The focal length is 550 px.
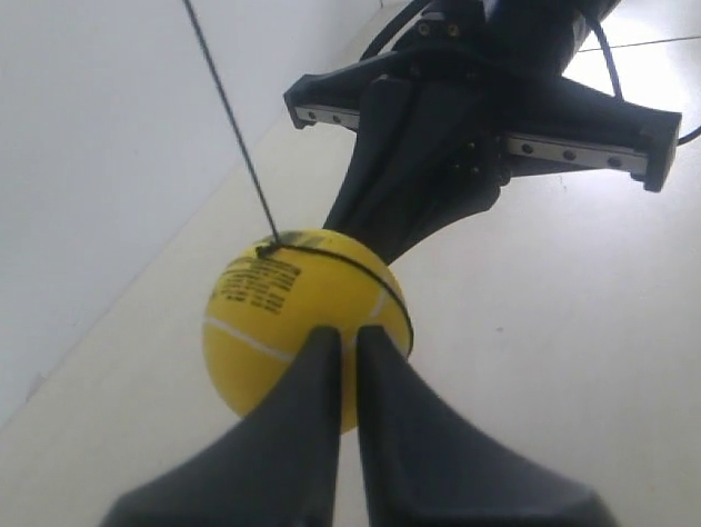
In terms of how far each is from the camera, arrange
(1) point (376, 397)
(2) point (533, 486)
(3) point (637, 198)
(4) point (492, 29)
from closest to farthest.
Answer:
(2) point (533, 486), (1) point (376, 397), (4) point (492, 29), (3) point (637, 198)

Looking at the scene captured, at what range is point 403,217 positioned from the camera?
0.199m

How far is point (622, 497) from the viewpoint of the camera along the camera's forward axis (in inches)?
11.12

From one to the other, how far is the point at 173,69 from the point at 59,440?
37.9 centimetres

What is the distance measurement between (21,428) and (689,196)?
0.553 metres

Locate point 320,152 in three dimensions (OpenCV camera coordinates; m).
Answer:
(-0.037, -0.136, 0.664)

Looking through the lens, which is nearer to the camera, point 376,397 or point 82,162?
point 376,397

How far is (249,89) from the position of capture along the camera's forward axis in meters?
0.707

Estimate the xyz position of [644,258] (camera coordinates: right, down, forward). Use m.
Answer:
(0.213, -0.004, 0.400)

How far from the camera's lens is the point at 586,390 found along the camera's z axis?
332 millimetres

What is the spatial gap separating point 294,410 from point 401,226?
4.99 inches

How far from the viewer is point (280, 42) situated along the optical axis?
2.503 feet

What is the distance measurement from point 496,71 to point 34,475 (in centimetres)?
39.7

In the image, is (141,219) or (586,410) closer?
(586,410)

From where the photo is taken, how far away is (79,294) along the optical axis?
496 millimetres

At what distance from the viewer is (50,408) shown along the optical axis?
0.437m

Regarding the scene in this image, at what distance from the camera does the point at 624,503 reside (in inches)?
11.02

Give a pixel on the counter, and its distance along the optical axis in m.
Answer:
(661,81), 0.586 m
